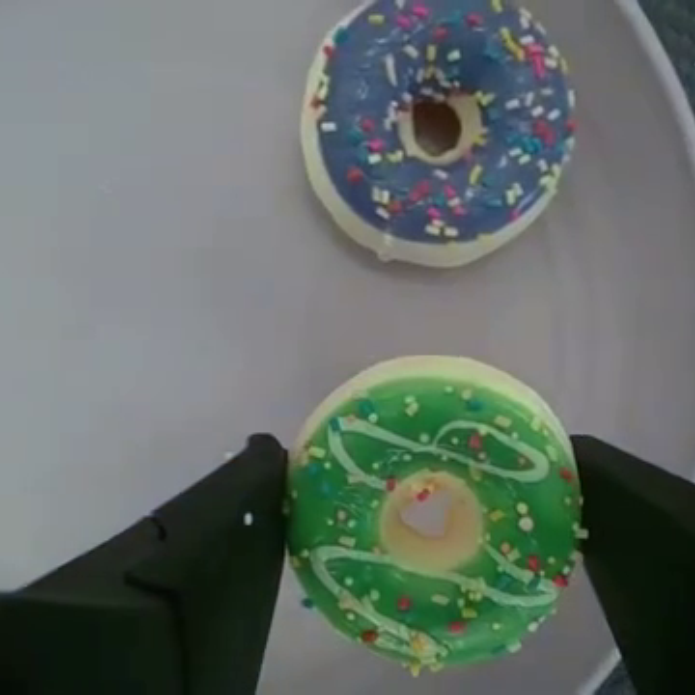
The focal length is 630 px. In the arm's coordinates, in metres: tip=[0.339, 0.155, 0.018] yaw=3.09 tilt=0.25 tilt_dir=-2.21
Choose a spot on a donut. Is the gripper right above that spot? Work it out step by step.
Donut: at (433, 504)
Going straight down, the gripper lands at: (426, 456)
Error right in the image ≈ -0.005 m
Error up in the image ≈ 0.001 m
Image right, in the arm's axes = (cos(yaw), sin(yaw)) = (cos(3.09), sin(3.09)) = (-0.999, 0.052)
Image up, in the arm's axes = (-sin(yaw), cos(yaw)) = (-0.052, -0.999)
Move = error right × image right + error up × image up = -0.005 × (-0.999, 0.052) + 0.001 × (-0.052, -0.999) = (0.005, -0.001) m
Goal = tip + move = (0.339, 0.155) + (0.005, -0.001) = (0.344, 0.154) m
Length of the move = √(0.005² + (-0.001)²) = 0.005 m
Lined up (within 0.02 m)? 0.005 < 0.02, so yes
